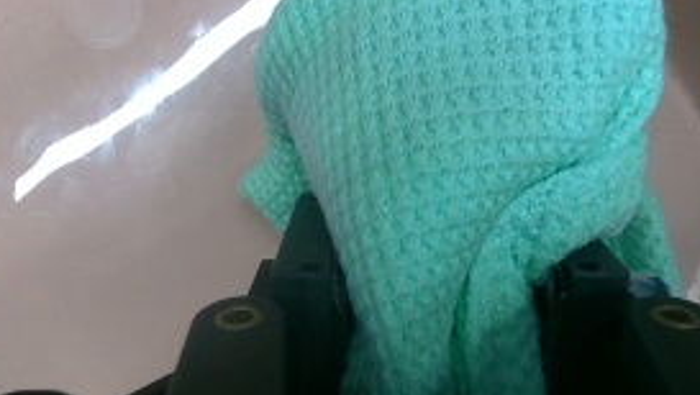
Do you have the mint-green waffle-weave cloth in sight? Yes
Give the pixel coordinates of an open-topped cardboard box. I don't see any open-topped cardboard box in this image.
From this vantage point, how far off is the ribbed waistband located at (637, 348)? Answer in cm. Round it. The camera can't see the ribbed waistband from here.
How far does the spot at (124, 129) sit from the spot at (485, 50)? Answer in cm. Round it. Looks like 8 cm.
